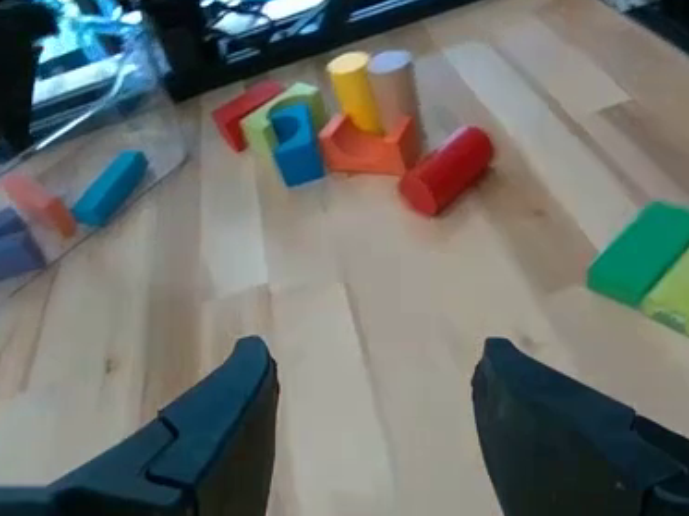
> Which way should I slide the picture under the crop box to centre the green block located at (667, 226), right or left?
Left.
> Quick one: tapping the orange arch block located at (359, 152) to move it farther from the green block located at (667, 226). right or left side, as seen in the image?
Right.
